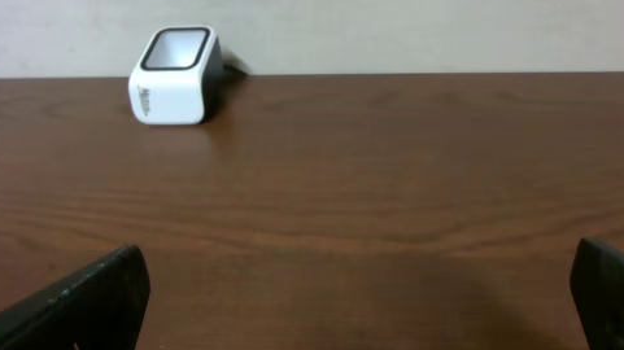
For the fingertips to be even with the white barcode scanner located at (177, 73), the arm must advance 0.370 m.
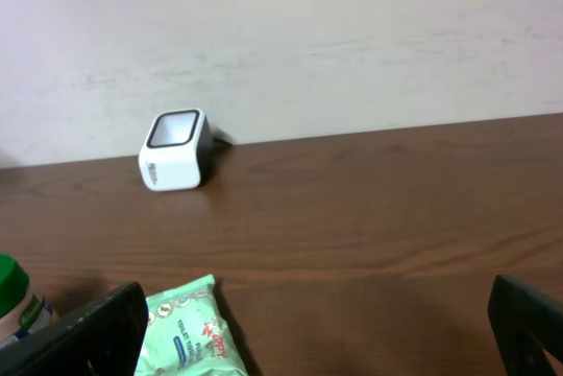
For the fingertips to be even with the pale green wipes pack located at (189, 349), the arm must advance 0.099 m.
